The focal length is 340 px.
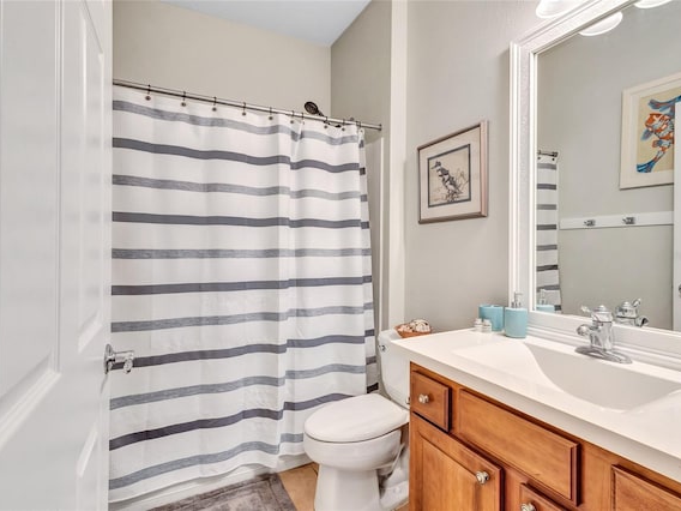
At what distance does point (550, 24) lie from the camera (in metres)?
1.17

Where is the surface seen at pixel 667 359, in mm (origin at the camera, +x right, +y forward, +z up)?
(825, 870, -262)

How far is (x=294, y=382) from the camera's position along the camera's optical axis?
1.74m

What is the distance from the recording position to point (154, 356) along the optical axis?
1.45 meters

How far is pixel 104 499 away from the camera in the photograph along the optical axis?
810mm

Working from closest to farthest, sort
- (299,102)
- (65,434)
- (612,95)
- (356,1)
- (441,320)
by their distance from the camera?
(65,434) < (612,95) < (441,320) < (356,1) < (299,102)

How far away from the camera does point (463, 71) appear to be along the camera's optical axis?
1.51m

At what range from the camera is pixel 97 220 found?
69 cm

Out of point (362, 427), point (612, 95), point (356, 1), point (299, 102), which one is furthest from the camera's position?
point (299, 102)

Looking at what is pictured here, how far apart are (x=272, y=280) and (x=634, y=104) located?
1.49 metres

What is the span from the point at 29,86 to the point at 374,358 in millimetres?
1882

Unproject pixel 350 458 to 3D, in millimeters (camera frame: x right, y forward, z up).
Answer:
(38, 1309, -790)

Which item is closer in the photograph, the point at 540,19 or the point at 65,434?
the point at 65,434

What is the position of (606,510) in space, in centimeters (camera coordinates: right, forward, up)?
(46, 59, -44)

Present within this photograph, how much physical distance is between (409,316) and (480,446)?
3.47 ft

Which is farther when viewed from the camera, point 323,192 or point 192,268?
point 323,192

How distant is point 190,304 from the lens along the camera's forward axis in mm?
1520

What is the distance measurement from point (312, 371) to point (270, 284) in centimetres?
52

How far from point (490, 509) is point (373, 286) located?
51.3 inches

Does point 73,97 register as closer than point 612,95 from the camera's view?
Yes

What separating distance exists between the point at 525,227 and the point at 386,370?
867 millimetres

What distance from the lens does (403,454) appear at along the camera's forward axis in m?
1.59

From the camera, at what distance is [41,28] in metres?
0.37
